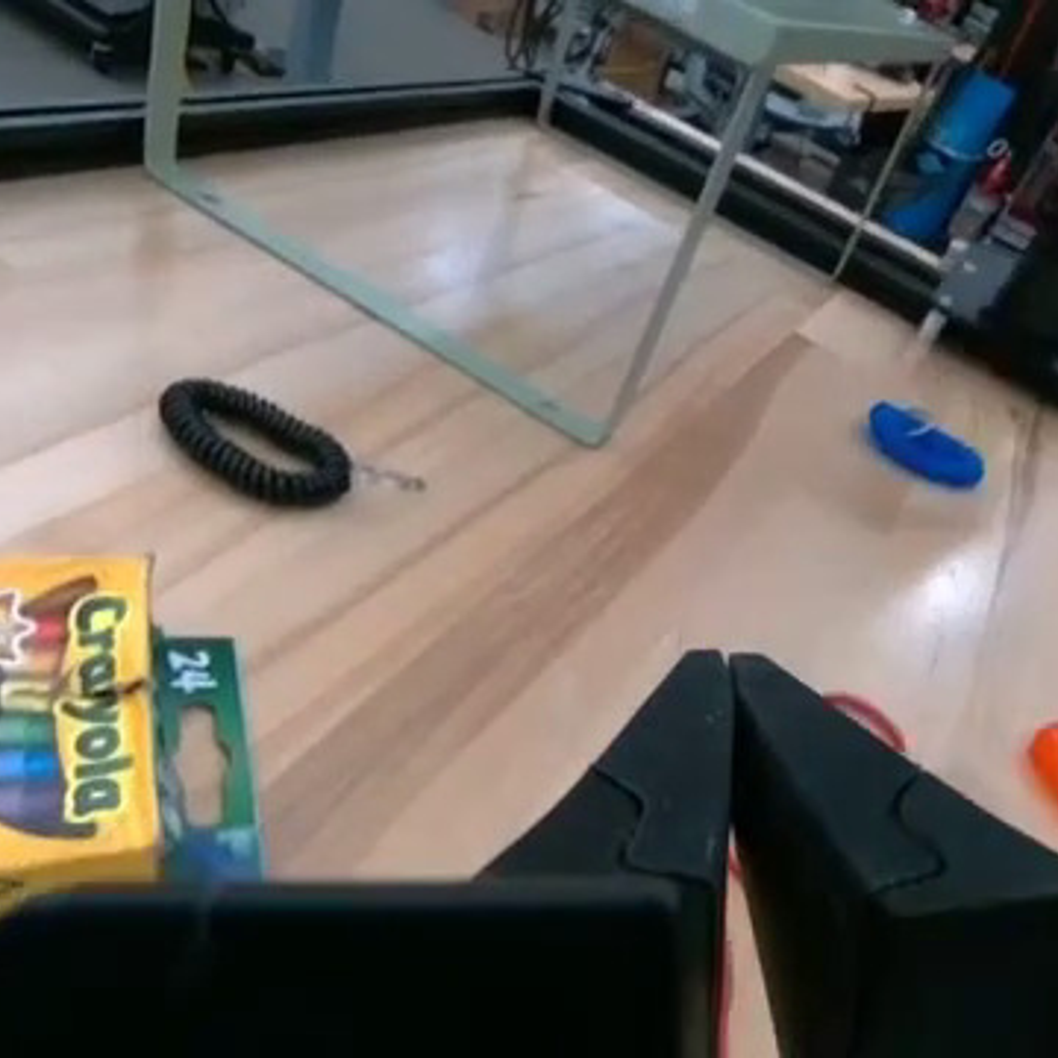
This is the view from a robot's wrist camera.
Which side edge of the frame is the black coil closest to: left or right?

left

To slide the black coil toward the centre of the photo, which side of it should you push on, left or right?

left

